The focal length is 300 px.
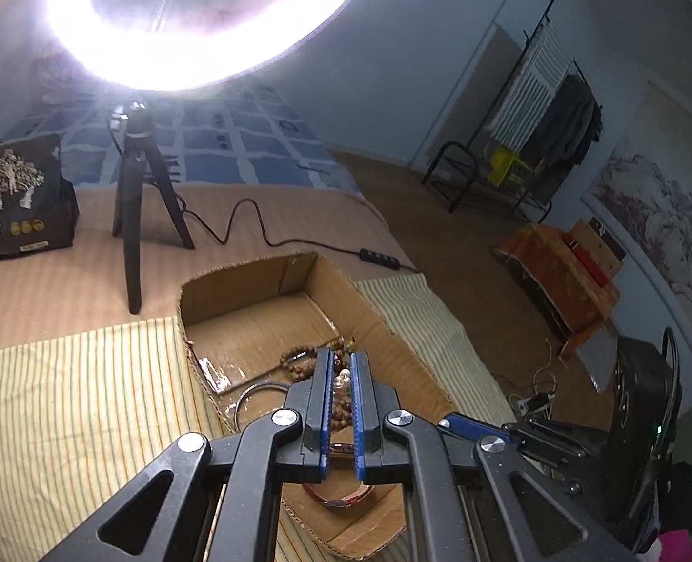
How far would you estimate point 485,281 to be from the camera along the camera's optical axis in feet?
4.377

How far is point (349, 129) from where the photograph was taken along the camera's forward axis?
1.674 m

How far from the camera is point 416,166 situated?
2083 mm

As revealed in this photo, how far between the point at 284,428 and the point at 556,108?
242.5 cm

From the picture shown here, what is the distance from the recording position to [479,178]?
178.3 cm

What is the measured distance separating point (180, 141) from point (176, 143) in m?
0.019

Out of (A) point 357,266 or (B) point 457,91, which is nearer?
(A) point 357,266

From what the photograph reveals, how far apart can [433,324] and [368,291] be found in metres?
0.105

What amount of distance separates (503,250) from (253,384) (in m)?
1.625

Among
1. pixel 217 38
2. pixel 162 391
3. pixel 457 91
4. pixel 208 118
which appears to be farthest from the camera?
pixel 457 91

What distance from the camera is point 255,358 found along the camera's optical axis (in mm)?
270

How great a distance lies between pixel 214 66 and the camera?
163 mm

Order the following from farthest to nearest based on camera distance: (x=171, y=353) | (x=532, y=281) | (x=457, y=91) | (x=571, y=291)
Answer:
(x=457, y=91)
(x=532, y=281)
(x=571, y=291)
(x=171, y=353)

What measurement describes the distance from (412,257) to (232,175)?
2.832ft

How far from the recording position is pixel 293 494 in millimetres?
195

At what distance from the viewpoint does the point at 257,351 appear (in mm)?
276

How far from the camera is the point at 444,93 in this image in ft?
5.438

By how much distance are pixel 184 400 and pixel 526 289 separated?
1658 mm

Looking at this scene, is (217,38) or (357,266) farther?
(357,266)

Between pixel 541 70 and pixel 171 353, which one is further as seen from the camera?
pixel 541 70

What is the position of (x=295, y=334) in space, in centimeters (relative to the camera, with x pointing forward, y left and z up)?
(30.9, 5.2, -5.6)

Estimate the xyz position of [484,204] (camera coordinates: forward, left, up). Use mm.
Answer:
(2229, -1138, 629)

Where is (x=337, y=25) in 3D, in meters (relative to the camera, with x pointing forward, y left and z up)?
(1.112, 0.032, 1.288)
